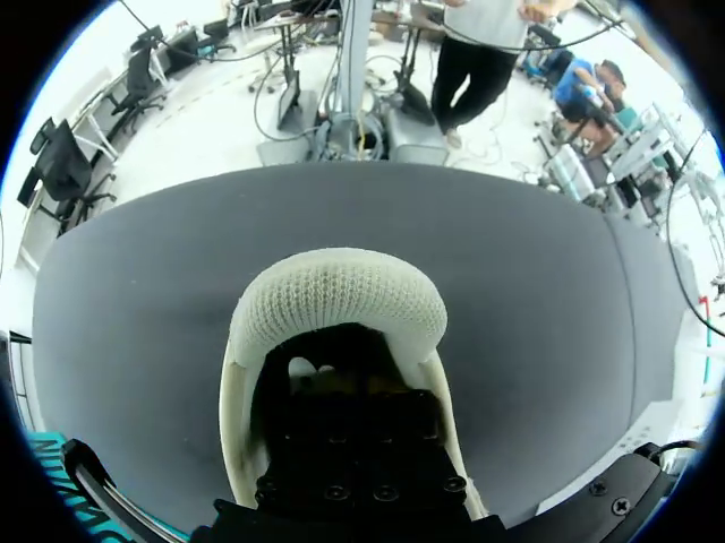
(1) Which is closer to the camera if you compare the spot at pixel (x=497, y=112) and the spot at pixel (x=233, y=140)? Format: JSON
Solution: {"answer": "spot at pixel (x=233, y=140)"}
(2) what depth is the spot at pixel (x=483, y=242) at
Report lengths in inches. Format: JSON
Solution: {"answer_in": 7}
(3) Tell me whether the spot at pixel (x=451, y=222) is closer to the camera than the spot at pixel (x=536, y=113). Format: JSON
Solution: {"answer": true}
